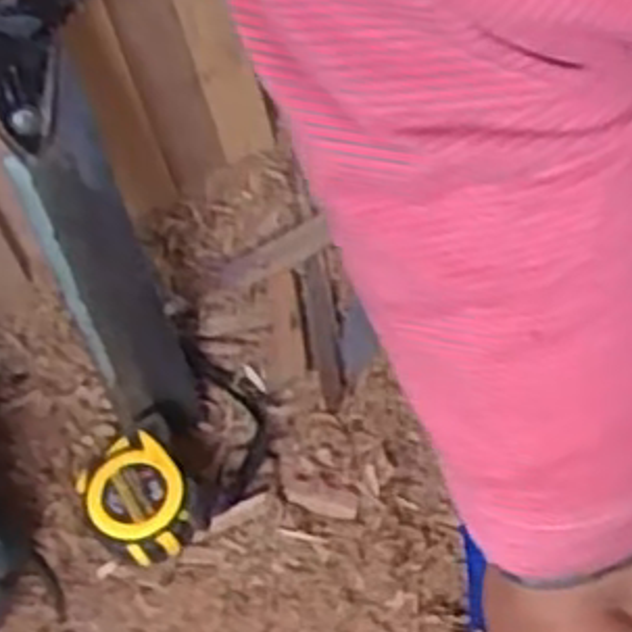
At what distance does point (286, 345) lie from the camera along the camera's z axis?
0.80 meters

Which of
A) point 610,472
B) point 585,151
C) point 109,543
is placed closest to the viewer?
point 585,151

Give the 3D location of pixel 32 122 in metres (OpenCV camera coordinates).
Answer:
(-0.146, -0.100, 0.677)

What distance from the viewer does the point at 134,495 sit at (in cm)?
72.4

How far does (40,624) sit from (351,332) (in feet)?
0.81

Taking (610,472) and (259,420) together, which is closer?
(610,472)

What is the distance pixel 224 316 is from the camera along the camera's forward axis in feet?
2.67

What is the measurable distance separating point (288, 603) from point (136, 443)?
0.416 ft

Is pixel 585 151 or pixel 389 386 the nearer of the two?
pixel 585 151

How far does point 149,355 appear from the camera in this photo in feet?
2.49

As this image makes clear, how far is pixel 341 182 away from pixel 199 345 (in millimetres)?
480

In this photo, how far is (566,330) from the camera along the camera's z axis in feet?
1.05

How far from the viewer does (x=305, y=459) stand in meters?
0.76

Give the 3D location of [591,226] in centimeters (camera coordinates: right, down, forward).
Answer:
(6.7, -2.2, 30.4)

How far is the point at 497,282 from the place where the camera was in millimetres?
317

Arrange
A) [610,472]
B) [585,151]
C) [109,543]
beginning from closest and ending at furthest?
[585,151] < [610,472] < [109,543]

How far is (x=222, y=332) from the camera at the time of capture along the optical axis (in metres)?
0.81

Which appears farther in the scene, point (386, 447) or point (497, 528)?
point (386, 447)

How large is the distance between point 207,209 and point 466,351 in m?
0.52

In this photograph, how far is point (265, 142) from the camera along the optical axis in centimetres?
85.2

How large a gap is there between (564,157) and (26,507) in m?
0.54

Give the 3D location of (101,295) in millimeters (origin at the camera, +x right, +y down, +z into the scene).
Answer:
(-120, -12, 731)

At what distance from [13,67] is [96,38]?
0.249 ft
